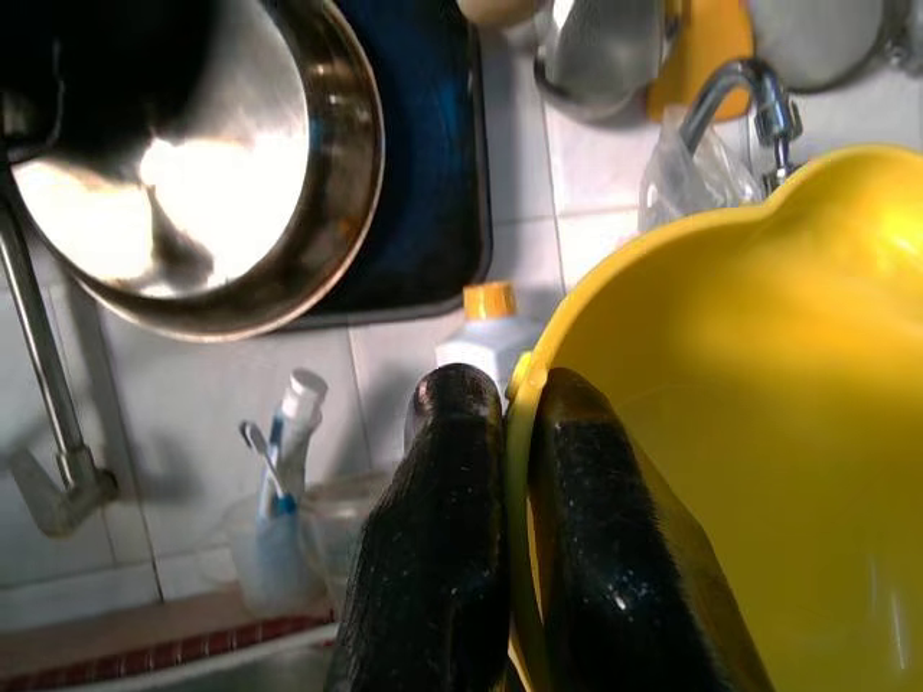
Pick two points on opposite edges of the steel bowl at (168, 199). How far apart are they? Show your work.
Physical size ~ 24.7 cm
Endpoints: (54, 252), (380, 102)
Size in pixels = sqrt((380 - 54)**2 + (252 - 102)**2) = 359 px
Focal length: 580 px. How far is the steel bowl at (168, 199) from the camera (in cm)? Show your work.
Depth = focal length * physical size / size in pixels = 580 * 24.7 / 359 = 39.9 cm
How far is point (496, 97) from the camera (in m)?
0.494
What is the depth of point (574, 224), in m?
0.518
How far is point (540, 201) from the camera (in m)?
0.511
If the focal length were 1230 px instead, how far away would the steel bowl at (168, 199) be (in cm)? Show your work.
Depth = focal length * physical size / size in pixels = 1230 * 24.7 / 359 = 84.6 cm
